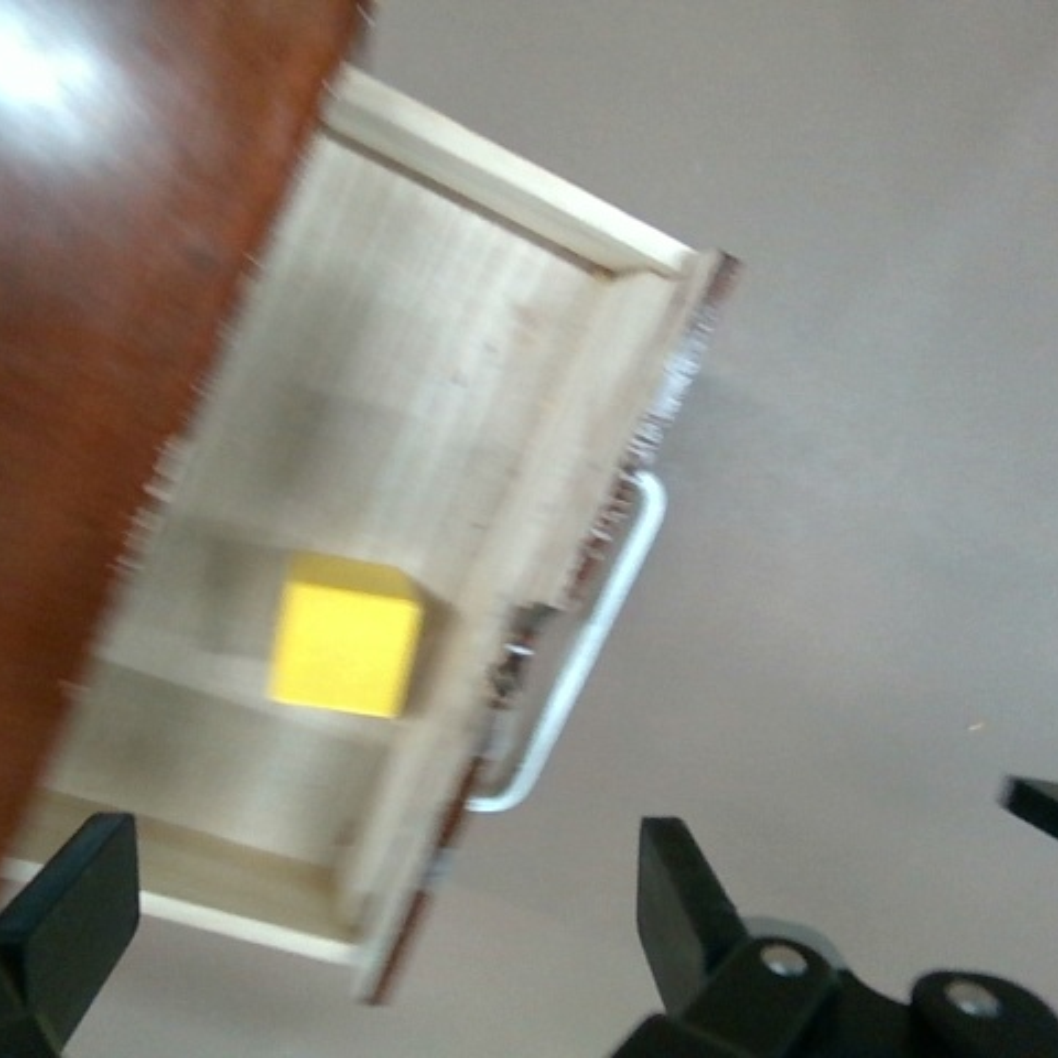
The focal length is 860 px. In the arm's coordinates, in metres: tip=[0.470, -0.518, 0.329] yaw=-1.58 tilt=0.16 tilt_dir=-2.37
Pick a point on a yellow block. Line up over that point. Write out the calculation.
Yellow block: pixel (349, 622)
Where the gripper would land: (363, 617)
Error right in the picture ≈ -0.005 m
Error up in the picture ≈ -0.002 m
Picture right, in the arm's axes = (cos(yaw), sin(yaw)) = (cos(-1.58), sin(-1.58)) = (-0.009, -1.000)
Picture up, in the arm's axes = (-sin(yaw), cos(yaw)) = (1.000, -0.009)
Move = error right × picture right + error up × picture up = -0.005 × (-0.009, -1.000) + (-0.002) × (1.000, -0.009) = (-0.002, 0.005) m
Target = tip + move = (0.470, -0.518) + (-0.002, 0.005) = (0.468, -0.513) m
Distance to move = √((-0.002)² + 0.005²) = 0.005 m
Lined up before the move (within 0.02 m)? 0.005 < 0.02, so yes
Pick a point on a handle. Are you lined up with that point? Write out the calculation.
Handle: pixel (510, 794)
Where the gripper would land: (363, 617)
Error right in the picture ≈ 0.060 m
Error up in the picture ≈ -0.090 m
Picture right, in the arm's axes = (cos(yaw), sin(yaw)) = (cos(-1.58), sin(-1.58)) = (-0.009, -1.000)
Picture up, in the arm's axes = (-sin(yaw), cos(yaw)) = (1.000, -0.009)
Move = error right × picture right + error up × picture up = 0.060 × (-0.009, -1.000) + (-0.090) × (1.000, -0.009) = (-0.091, -0.059) m
Target = tip + move = (0.470, -0.518) + (-0.091, -0.059) = (0.379, -0.577) m
Distance to move = √((-0.091)² + (-0.059)²) = 0.108 m
Lined up (within 0.02 m)? 0.108 ≥ 0.02, so no
